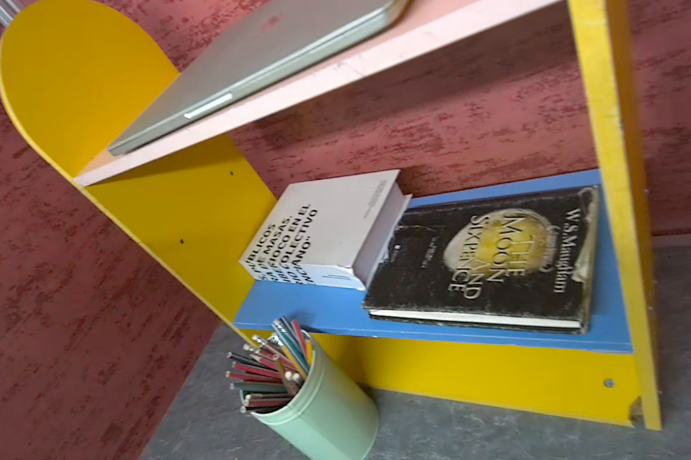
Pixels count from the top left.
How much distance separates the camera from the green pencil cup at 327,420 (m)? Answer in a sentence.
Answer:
From the lens, the green pencil cup at 327,420 is about 0.479 m away.
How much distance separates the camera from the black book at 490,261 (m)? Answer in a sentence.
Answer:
From the lens, the black book at 490,261 is about 0.417 m away.
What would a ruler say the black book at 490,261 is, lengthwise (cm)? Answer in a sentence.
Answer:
The maximum extent of the black book at 490,261 is roughly 21.8 cm.
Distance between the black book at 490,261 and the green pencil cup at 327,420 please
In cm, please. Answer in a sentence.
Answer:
Between the black book at 490,261 and the green pencil cup at 327,420, the distance is 24.5 cm.
